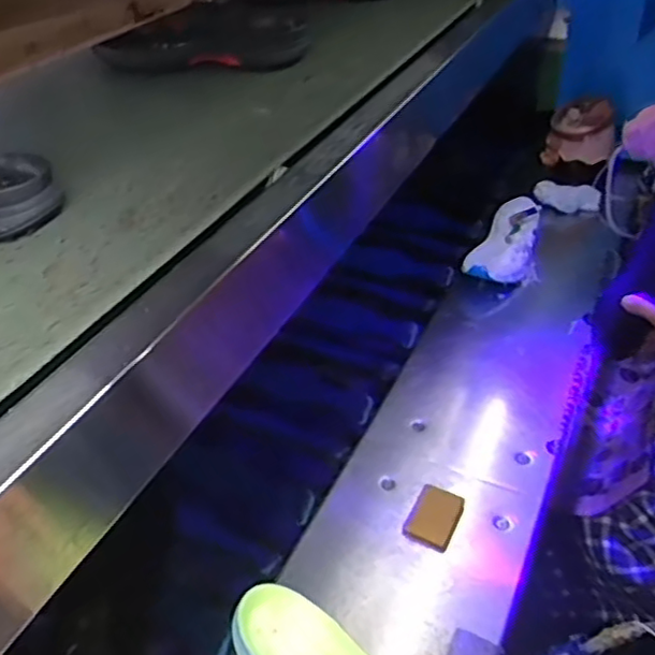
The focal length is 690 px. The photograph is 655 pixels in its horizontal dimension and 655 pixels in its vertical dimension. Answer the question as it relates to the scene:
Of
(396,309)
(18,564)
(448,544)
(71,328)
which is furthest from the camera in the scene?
(396,309)

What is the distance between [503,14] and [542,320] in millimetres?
490

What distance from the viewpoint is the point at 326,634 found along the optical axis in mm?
688

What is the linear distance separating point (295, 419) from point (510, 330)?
1.272 feet

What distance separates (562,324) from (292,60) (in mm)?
606

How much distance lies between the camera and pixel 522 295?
1.206 metres

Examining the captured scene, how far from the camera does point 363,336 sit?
1237mm

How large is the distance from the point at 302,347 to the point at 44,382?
81.7 centimetres

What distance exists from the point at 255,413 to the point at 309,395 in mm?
96

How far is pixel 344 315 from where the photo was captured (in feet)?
4.242

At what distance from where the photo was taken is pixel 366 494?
87.0 centimetres

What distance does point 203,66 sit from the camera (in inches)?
35.96

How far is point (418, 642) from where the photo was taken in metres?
0.719

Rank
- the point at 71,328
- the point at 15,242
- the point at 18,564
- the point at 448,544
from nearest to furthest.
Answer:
the point at 71,328
the point at 15,242
the point at 18,564
the point at 448,544

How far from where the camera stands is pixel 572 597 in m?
1.148

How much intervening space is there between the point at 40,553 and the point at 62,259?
336 mm

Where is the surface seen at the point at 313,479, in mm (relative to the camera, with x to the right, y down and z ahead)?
(-20, 210, 968)

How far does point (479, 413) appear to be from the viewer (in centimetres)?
98.8

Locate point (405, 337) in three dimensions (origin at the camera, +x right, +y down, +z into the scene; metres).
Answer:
(0.133, 0.017, 1.197)

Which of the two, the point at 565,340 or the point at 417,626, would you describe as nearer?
the point at 417,626

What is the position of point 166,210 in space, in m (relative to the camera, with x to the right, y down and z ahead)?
(-0.138, -0.100, 0.588)

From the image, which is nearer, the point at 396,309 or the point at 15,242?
the point at 15,242

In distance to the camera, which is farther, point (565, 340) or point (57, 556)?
point (565, 340)
